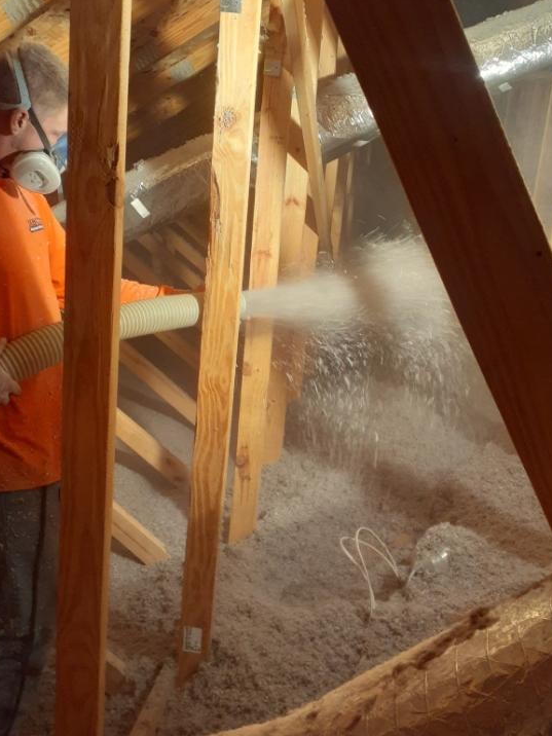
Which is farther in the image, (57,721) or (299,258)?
(299,258)

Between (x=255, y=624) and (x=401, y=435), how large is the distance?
1.33m

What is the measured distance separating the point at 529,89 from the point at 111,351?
3.16m

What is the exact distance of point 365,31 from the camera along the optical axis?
20.4 inches

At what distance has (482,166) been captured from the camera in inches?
20.6

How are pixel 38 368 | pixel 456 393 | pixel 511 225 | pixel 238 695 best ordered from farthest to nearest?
pixel 456 393 → pixel 238 695 → pixel 38 368 → pixel 511 225

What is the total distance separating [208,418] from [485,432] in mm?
1825

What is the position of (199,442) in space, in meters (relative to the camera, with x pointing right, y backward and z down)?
(-0.21, -2.01, 0.21)

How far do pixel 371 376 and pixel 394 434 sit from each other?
0.30 m

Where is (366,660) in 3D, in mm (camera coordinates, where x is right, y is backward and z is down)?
(285, -2288, 920)

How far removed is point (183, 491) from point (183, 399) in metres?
0.61

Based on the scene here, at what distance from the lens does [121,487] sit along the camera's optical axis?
11.2 ft

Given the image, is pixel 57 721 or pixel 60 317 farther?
pixel 60 317

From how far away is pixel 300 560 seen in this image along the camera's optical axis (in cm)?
287

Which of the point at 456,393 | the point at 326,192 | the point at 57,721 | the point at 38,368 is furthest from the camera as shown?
the point at 456,393

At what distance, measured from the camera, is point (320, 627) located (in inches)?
96.6

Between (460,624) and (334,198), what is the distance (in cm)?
303

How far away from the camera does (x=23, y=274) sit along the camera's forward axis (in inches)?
71.0

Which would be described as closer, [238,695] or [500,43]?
[238,695]

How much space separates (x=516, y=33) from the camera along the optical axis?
2899 mm

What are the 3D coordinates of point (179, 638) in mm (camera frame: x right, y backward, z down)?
(-296, -2232, 830)

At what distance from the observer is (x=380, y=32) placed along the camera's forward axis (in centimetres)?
51

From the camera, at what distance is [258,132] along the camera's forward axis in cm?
258
